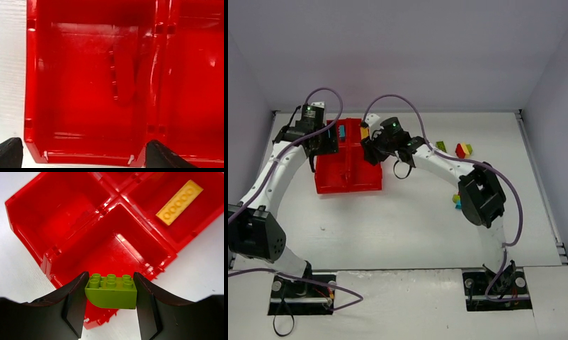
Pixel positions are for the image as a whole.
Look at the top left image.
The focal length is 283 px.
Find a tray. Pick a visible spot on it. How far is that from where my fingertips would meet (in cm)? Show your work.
Where the fingertips would meet: at (81, 144), depth ≈ 14.9 cm
Tray: at (95, 155), depth ≈ 29.6 cm
Ahead = object depth - fingertip depth = 29.6 - 14.9 = 14.7 cm
Right of the fingertips ≈ 0.9 cm
Down from the fingertips ≈ 2.8 cm
Total distance = √(ahead² + right² + down²) = √(14.7² + 0.9² + 2.8²) = 15.0 cm
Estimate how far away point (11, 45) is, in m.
0.320
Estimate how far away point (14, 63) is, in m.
0.323
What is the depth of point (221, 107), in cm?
32.7
